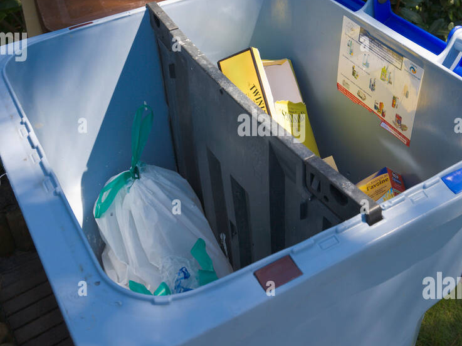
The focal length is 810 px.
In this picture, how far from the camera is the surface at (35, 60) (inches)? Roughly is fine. About 52 in from the camera.
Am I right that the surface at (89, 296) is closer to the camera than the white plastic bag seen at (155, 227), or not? Yes.
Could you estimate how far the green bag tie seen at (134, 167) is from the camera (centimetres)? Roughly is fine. 142 cm or so.
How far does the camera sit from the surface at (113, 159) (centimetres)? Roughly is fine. 149 cm or so.
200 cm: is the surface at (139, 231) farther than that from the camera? No.
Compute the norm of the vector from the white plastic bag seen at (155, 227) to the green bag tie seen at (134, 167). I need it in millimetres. Straight line: 125 mm.
